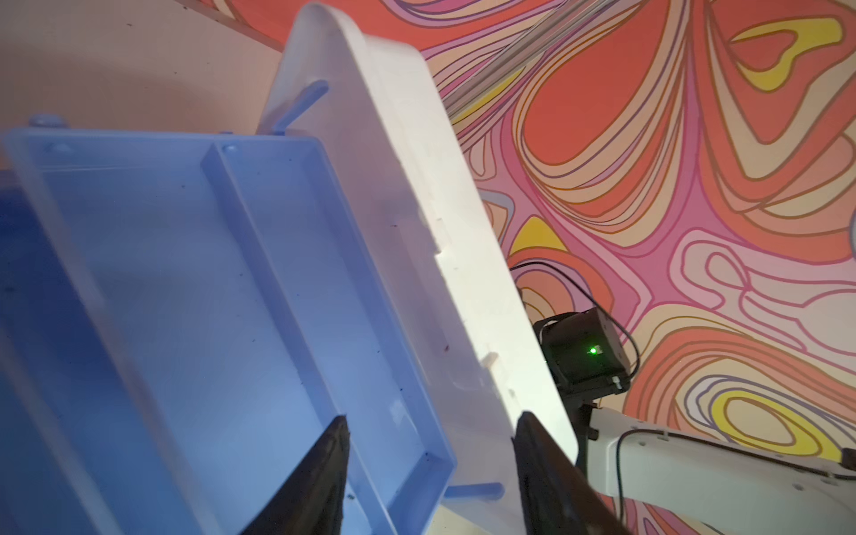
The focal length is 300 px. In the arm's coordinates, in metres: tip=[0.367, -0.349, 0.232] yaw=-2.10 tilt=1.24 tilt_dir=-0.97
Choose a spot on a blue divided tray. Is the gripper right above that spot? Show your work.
Blue divided tray: at (200, 324)
Spot straight below the gripper: (277, 447)
Gap right in the picture: about -0.048 m
Gap up in the picture: about 0.043 m
Picture right, in the arm's axes = (cos(yaw), sin(yaw)) = (cos(-2.10), sin(-2.10)) = (-0.505, -0.863)
Picture up, in the arm's axes = (-sin(yaw), cos(yaw)) = (0.863, -0.505)
Move = gap right * picture right + gap up * picture up = -0.048 * (-0.505, -0.863) + 0.043 * (0.863, -0.505) = (0.061, 0.020) m
Target = tip + move = (0.367, -0.349) + (0.061, 0.020) = (0.428, -0.329) m
Length of the move = sqrt(0.061^2 + 0.020^2) = 0.064 m
Lined up (within 0.02 m)? 0.064 >= 0.02, so no
